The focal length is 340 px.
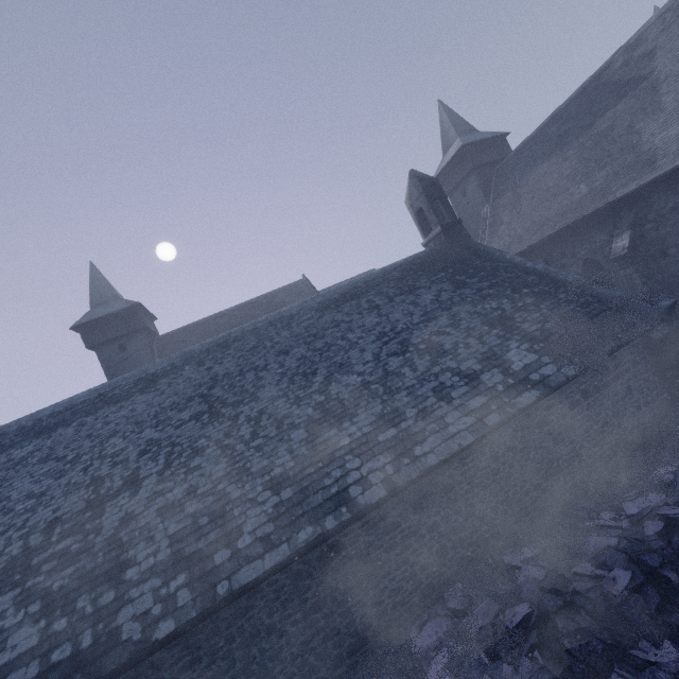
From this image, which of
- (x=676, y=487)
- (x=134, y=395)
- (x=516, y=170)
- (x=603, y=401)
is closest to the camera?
(x=676, y=487)

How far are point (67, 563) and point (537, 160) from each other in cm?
2621

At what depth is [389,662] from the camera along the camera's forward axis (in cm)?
667

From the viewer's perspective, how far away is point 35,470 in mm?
10203

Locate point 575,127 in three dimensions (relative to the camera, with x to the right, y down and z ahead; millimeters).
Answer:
(11972, -10735, 17219)

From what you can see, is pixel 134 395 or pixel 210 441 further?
pixel 134 395

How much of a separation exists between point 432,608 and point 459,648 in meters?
1.32

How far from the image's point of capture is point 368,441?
902 centimetres

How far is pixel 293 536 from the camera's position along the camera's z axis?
7.46 m

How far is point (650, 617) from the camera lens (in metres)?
5.35

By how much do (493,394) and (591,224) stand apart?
462 inches

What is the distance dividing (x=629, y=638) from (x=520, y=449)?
165 inches

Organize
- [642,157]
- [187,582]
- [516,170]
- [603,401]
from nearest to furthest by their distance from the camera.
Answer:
1. [187,582]
2. [603,401]
3. [642,157]
4. [516,170]

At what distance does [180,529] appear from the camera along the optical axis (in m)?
7.95

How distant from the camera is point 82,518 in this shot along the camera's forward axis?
28.3 ft

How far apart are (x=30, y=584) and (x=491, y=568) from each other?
10.5 meters

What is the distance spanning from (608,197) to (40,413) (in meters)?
23.8

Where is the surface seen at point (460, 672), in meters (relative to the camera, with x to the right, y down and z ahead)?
(2.18, 5.96, 6.08)

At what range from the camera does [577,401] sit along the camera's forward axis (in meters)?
9.81

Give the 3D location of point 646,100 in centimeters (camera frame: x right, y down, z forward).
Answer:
(1249, -973, 1380)

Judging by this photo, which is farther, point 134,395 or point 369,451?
point 134,395

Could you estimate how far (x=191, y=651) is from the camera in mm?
6621

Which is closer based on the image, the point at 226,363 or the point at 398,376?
the point at 398,376
